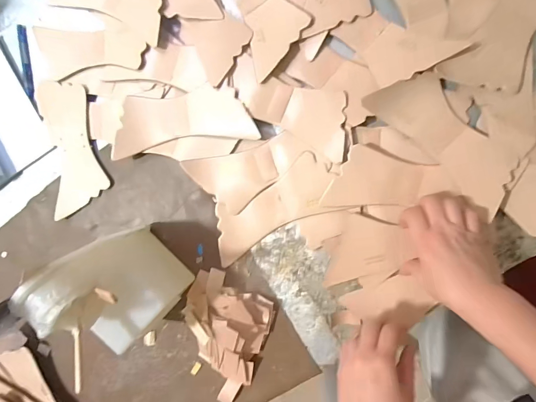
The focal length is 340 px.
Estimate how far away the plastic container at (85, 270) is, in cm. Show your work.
Endpoints: (39, 337), (153, 233)
Actual size ~ 19.7 cm
Size in the image = sqrt((153 - 39)**2 + (337 - 233)**2) = 154 px
Distance = focal length * actual size / size in the image = 340 * 19.7 / 154 = 43.5 cm
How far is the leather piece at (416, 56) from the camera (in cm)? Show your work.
Endpoints: (379, 86), (468, 41)
Actual size ~ 13.0 cm
Size in the image = sqrt((468 - 379)**2 + (86 - 41)**2) = 100 px
Distance = focal length * actual size / size in the image = 340 * 13.0 / 100 = 44.2 cm
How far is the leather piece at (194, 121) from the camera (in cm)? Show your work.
Endpoints: (111, 153), (259, 132)
Actual size ~ 21.9 cm
Size in the image = sqrt((259 - 111)**2 + (153 - 132)**2) = 149 px
Distance = focal length * actual size / size in the image = 340 * 21.9 / 149 = 50.0 cm
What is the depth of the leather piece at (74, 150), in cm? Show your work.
Endpoints: (52, 80), (72, 214)
Actual size ~ 21.3 cm
Size in the image = sqrt((72 - 52)**2 + (214 - 80)**2) = 135 px
Distance = focal length * actual size / size in the image = 340 * 21.3 / 135 = 53.6 cm
